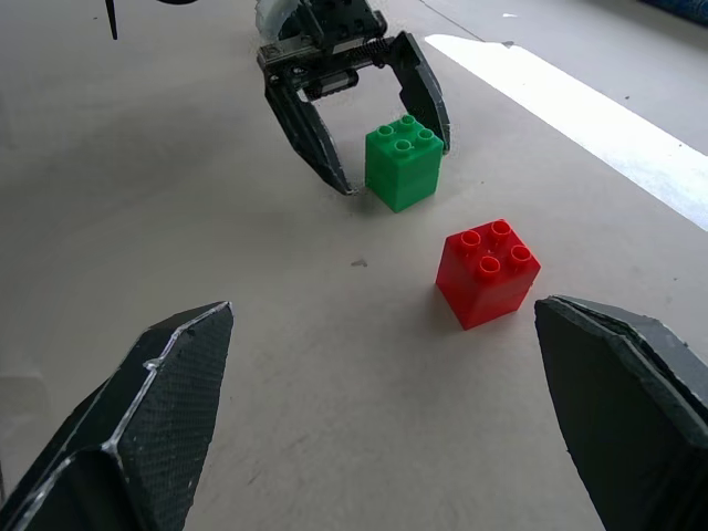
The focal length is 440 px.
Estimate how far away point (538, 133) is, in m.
0.282
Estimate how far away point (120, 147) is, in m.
0.283
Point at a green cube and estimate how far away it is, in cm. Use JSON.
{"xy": [404, 152], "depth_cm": 21.7}
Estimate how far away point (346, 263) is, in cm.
22.5
